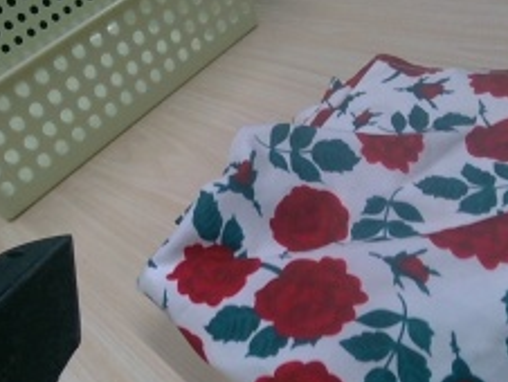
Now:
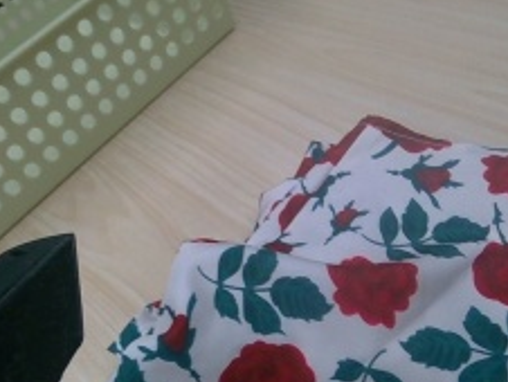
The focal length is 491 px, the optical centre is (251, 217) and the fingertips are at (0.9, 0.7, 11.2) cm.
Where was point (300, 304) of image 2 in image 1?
[335, 160]
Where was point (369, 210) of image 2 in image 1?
[382, 112]
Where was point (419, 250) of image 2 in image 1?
[423, 132]
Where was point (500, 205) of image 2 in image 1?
[483, 101]
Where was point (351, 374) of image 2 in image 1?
[377, 207]
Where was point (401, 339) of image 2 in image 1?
[414, 181]
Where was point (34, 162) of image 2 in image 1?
[97, 115]
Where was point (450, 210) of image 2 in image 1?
[445, 108]
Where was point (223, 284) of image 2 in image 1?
[275, 148]
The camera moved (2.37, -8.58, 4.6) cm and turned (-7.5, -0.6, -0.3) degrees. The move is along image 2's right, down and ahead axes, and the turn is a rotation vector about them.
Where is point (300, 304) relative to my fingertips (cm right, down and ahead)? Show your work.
In image 1: (335, 160)
Lens distortion: small
With the camera's turn undone = (335, 160) rotated by (7.5, 0.6, 0.3) degrees = (343, 94)
Parallax in y = 94 - 304 = -210 px
Pixels from centre = 94 - 217 = -123 px
Depth = (focal length * move down - pixels from centre * move ahead) / parallax = (491 * (-8.58) - (-123) * 4.6) / (-210) = (-4212.78 - (-565.8)) / (-210) = -3646.98 / (-210) = 17.4 cm
Right of the camera = (x - centre x) * depth / focal length = (300 - 251) * 17.4 / 491 = 1.7 cm
Down from the camera = (y - centre y) * depth / focal length = (304 - 217) * 17.4 / 491 = 3.1 cm
From the fingertips = (right, down, depth) - fingertips = (1.7, 3.1, 17.4) - (0.9, 0.7, 11.2) = (0.8, 2.4, 6.2) cm
Is that point where the fingertips would close? no
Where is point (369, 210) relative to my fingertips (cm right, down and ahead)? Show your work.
In image 1: (382, 112)
Lens distortion: small
With the camera's turn undone = (382, 112) rotated by (7.5, 0.6, 0.3) degrees = (393, 43)
Parallax in y = 43 - 210 = -167 px
Pixels from centre = 43 - 217 = -174 px
Depth = (focal length * move down - pixels from centre * move ahead) / parallax = (491 * (-8.58) - (-174) * 4.6) / (-167) = (-4212.78 - (-800.4)) / (-167) = -3412.38 / (-167) = 20.4 cm
Right of the camera = (x - centre x) * depth / focal length = (369 - 251) * 20.4 / 491 = 4.9 cm
Down from the camera = (y - centre y) * depth / focal length = (210 - 217) * 20.4 / 491 = -0.3 cm
From the fingertips = (right, down, depth) - fingertips = (4.9, -0.3, 20.4) - (0.9, 0.7, 11.2) = (4.0, -1.0, 9.2) cm
Is that point where the fingertips would close? no
